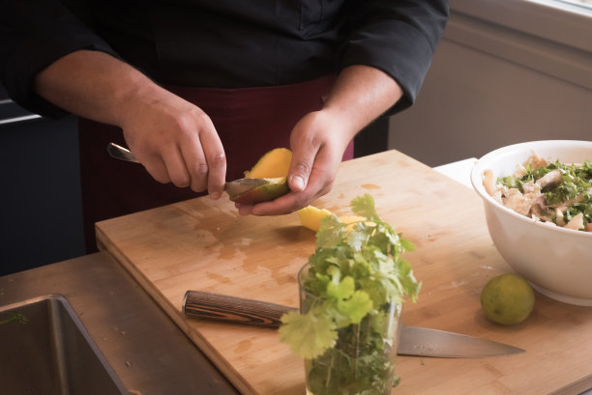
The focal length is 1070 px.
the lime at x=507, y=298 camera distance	101 cm.
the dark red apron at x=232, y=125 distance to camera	134 cm.
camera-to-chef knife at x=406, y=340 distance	99 cm.
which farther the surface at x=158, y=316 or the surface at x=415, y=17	The surface at x=415, y=17.
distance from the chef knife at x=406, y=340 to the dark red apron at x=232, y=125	45 cm.
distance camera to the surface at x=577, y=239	100 cm.
